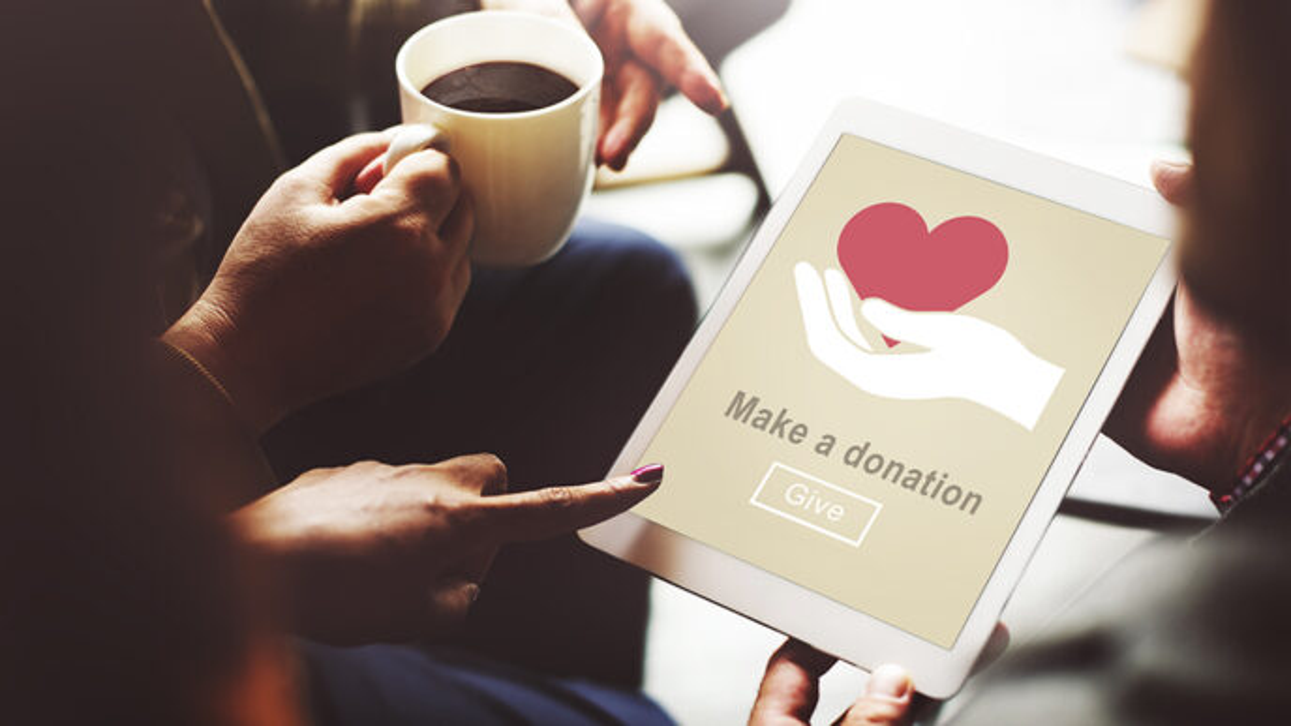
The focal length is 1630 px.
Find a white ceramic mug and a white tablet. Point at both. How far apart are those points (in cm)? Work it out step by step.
White ceramic mug: at (507, 145), depth: about 63.8 cm
White tablet: at (897, 389), depth: about 65.1 cm
Difference across the image: about 18.2 cm
Depth difference = 65.1 - 63.8 = 1.3 cm
Straight-line distance = sqrt(difference across the image^2 + depth difference^2) = sqrt(18.2^2 + 1.3^2) = 18.2 cm
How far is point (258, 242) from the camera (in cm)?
64.8
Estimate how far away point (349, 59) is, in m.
0.80
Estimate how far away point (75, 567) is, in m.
0.47
